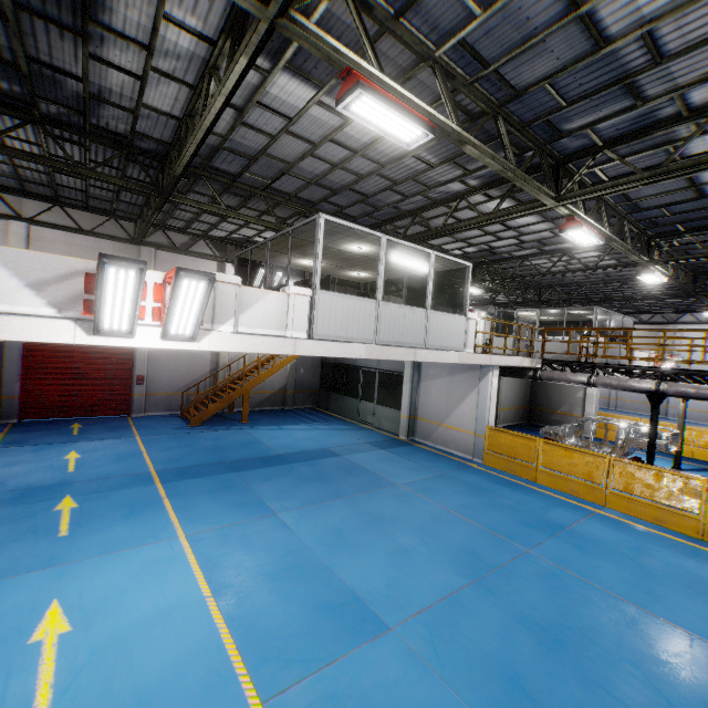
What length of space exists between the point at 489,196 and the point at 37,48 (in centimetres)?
1116

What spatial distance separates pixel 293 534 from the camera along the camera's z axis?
755cm

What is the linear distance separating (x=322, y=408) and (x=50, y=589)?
56.4 feet

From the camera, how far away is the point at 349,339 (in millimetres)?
9133

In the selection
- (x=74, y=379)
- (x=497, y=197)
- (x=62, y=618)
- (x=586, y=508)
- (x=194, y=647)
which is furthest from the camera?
(x=74, y=379)

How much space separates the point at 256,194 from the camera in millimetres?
12047

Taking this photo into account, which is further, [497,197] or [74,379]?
[74,379]

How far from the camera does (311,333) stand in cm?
850

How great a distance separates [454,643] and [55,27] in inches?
459

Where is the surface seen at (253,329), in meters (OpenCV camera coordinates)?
(-2.18, -0.54, 7.71)

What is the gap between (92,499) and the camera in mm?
8422

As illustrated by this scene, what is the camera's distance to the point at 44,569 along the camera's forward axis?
592 centimetres

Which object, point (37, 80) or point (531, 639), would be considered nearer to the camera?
point (531, 639)

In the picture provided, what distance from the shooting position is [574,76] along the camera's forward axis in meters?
6.30

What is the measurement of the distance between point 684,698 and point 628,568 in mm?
3172

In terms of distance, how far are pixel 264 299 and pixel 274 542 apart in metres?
5.10

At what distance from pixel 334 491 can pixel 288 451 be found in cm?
377

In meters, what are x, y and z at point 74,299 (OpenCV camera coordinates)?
(-4.59, -0.90, 5.82)

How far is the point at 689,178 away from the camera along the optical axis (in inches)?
362

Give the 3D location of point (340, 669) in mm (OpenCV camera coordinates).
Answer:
(-175, 4008, 4492)

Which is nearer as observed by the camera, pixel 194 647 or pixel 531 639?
pixel 194 647

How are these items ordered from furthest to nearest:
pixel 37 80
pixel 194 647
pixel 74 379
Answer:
pixel 74 379 → pixel 37 80 → pixel 194 647

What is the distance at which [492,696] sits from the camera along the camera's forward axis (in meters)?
4.29
